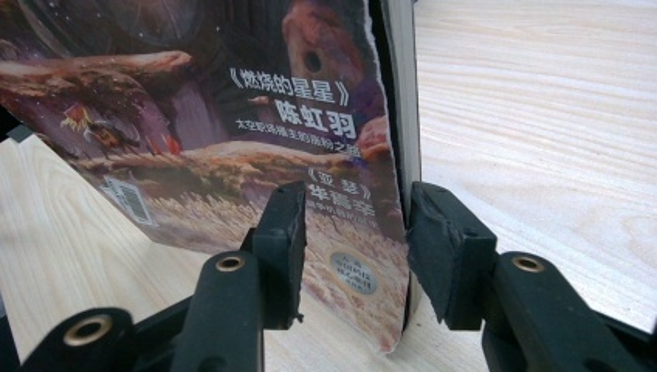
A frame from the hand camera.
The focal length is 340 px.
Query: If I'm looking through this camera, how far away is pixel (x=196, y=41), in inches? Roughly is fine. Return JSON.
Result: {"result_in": 3}
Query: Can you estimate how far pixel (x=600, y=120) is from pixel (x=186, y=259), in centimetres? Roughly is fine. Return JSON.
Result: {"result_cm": 28}
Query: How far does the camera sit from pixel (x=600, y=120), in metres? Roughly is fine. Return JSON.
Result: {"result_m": 0.21}
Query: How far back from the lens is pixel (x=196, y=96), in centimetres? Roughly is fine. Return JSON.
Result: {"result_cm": 10}
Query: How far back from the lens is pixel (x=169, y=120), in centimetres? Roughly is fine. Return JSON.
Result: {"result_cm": 11}
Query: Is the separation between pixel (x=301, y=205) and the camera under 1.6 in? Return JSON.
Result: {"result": false}
